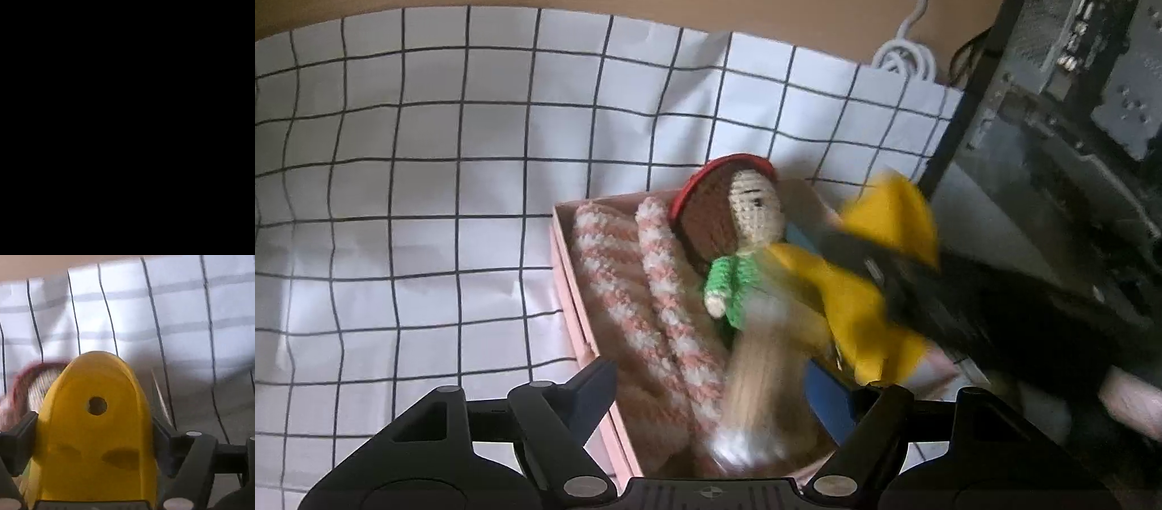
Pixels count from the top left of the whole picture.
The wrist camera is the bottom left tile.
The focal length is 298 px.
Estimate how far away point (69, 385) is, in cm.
12.2
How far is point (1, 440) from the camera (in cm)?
9.7
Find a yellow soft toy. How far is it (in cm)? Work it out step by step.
Pixel: (94, 439)
Edge pixels: (36, 430), (152, 428)
Apparent size = √((152 - 36)² + (430 - 428)²) = 116 px
True size ≈ 4.7 cm
Distance from the camera = focal length · true size / apparent size = 298 · 4.7 / 116 = 12.1 cm
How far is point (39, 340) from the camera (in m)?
0.333
